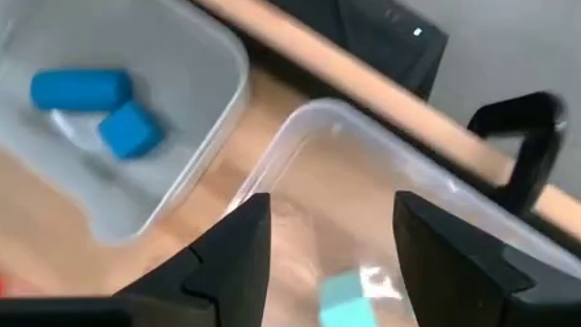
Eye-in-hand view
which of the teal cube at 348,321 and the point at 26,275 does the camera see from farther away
the point at 26,275
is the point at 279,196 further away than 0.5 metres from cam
no
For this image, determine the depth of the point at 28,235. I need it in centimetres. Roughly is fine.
approximately 33 centimetres
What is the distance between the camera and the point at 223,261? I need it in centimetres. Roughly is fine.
approximately 7 centimetres
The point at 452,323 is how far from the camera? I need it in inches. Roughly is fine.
approximately 3 inches
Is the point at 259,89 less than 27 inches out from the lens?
yes
